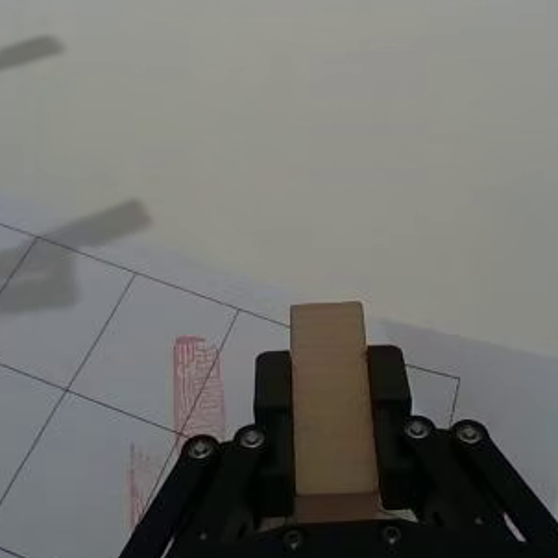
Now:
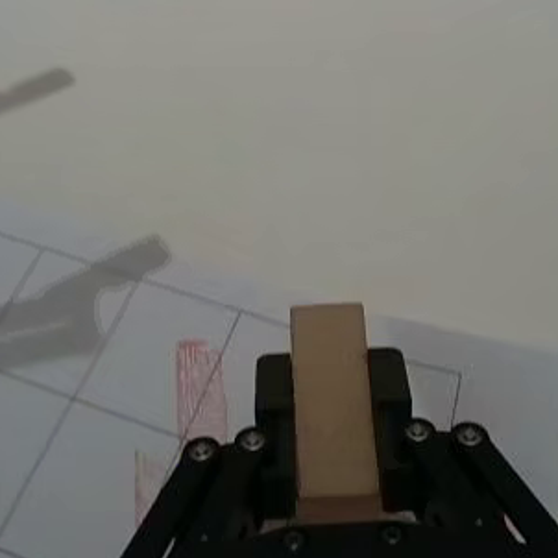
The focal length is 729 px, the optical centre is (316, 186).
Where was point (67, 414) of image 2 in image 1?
[60, 405]
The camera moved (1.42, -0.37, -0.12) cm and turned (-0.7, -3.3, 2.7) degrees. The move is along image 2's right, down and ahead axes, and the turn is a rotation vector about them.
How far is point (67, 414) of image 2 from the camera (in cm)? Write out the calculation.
In image 1: (60, 405)
Lens distortion: small
Without the rotation = (60, 405) rotated by (0.7, 3.3, -2.7) degrees = (117, 402)
Shift in x = 117 - 67 = 50 px
Pixels from centre = 117 - 316 = -199 px
Depth = (focal length · move right - pixels from centre · move ahead) / shift = (729 · 1.42 - (-199) · (-0.12)) / 50 = (1035.18 - 23.88) / 50 = 1011.3 / 50 = 20.2 cm
